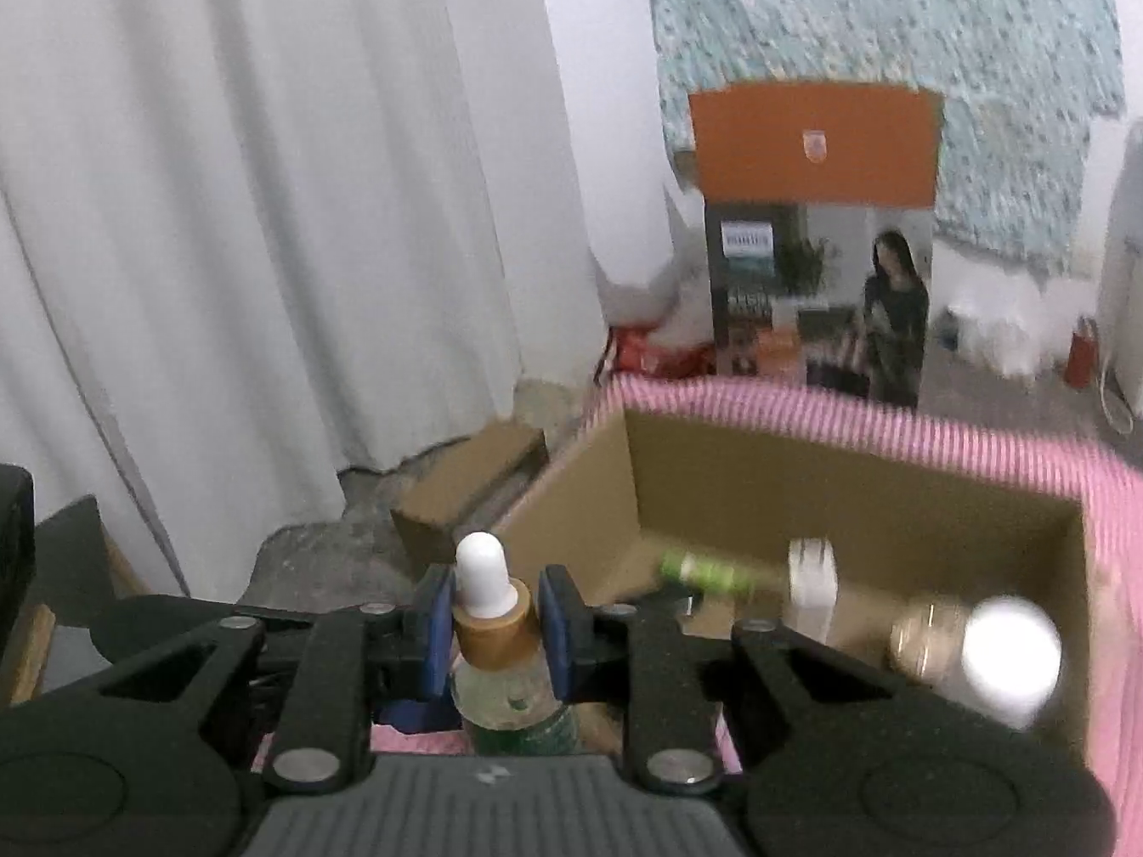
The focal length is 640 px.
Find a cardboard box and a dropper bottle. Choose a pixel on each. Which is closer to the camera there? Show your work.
Cardboard box: pixel (486, 469), depth ≈ 111.0 cm
Dropper bottle: pixel (500, 680), depth ≈ 13.6 cm
Comparison: 13.6 < 111.0
Closer: dropper bottle
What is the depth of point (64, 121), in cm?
76.4
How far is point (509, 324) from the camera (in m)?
1.63
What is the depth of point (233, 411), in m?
1.15
